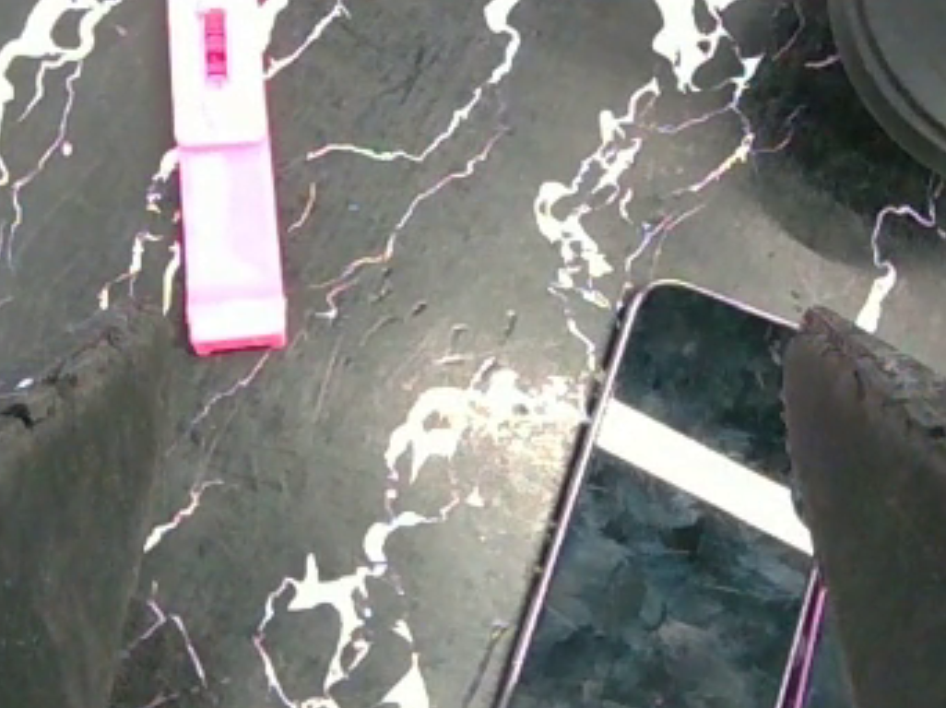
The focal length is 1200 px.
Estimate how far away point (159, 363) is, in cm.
14.6
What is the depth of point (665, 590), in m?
0.320
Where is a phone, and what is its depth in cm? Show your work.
Pixel: (665, 637)
Edges: (554, 534), (809, 618)
Size in pixels = √((809 - 554)² + (618 - 534)²) = 268 px
Real size ≈ 7.4 cm
Distance from the camera = focal length × real size / size in pixels = 1200 × 7.4 / 268 = 33.1 cm
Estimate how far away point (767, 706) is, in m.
0.317
